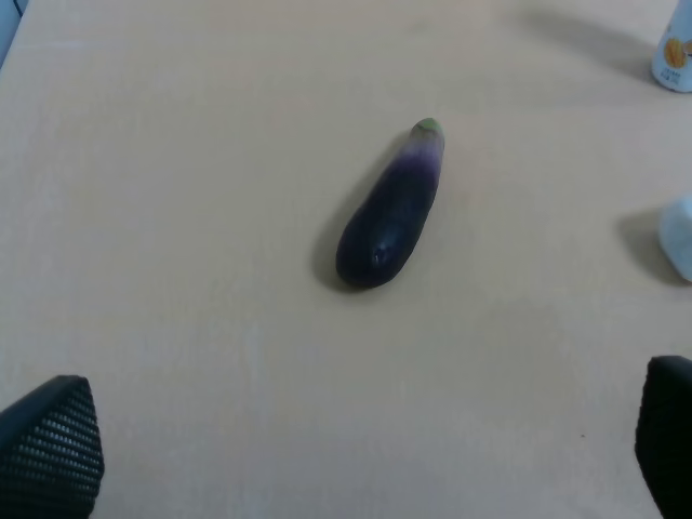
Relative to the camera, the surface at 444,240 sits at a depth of 44 cm.
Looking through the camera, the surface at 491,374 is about 39 cm away.
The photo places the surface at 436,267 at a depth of 43 cm.
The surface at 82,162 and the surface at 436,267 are 26 cm apart.
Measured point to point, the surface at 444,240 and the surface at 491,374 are 10 cm apart.
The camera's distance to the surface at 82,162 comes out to 47 cm.
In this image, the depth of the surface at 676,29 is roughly 50 cm.
